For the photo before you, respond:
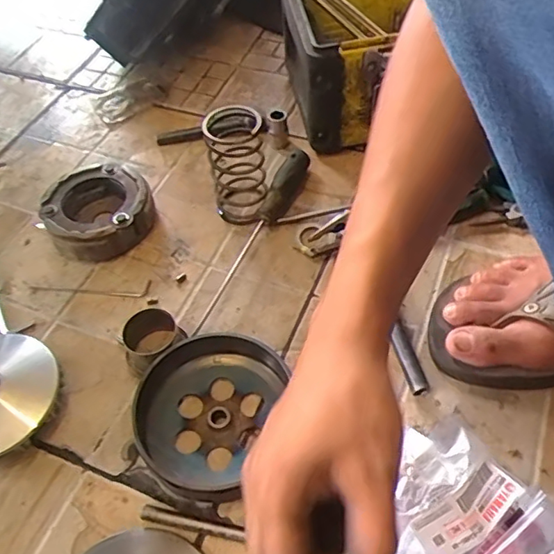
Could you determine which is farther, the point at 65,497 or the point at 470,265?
the point at 470,265

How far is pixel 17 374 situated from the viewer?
1.411 ft

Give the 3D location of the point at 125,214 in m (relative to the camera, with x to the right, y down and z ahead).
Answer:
(-0.139, -0.057, 0.506)

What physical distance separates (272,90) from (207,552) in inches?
20.31

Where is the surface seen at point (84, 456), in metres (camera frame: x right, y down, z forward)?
(-0.143, 0.133, 0.409)

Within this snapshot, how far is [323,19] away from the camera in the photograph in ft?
2.009

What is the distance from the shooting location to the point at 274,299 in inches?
19.11

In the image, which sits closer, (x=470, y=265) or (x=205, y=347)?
(x=205, y=347)

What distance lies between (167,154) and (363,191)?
1.097ft

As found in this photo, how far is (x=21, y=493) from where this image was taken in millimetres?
394

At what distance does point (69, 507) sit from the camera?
15.23 inches

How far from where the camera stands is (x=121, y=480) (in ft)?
1.302

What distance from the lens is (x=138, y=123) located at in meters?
0.640

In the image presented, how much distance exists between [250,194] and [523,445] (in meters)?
0.333

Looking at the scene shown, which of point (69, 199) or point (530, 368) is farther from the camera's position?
point (69, 199)

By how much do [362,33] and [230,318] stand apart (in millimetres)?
373

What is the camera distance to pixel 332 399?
10.33 inches

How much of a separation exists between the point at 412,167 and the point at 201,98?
0.424 m

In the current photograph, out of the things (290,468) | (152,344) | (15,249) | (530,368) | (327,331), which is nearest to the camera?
(290,468)

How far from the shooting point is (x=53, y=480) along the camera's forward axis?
1.305 ft

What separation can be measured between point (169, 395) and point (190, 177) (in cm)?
26.2

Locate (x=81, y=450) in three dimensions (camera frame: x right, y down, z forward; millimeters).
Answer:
(-146, 130, 410)

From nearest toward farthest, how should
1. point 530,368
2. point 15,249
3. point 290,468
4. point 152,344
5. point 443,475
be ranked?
1. point 290,468
2. point 443,475
3. point 530,368
4. point 152,344
5. point 15,249
